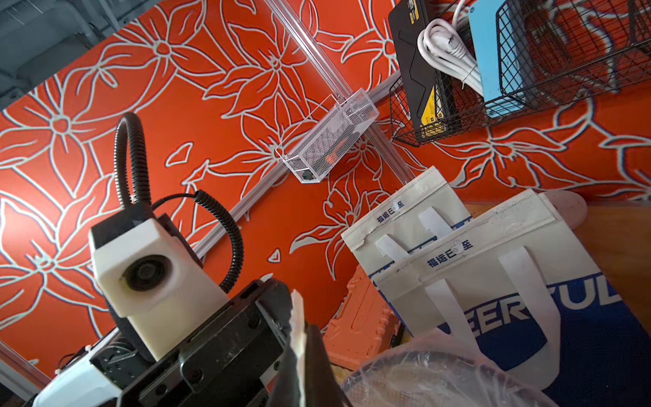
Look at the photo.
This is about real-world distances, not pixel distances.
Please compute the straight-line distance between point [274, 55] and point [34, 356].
Estimated: 91 cm.

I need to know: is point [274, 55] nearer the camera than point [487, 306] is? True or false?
false

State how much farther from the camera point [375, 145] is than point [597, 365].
Around 59 cm, I think.

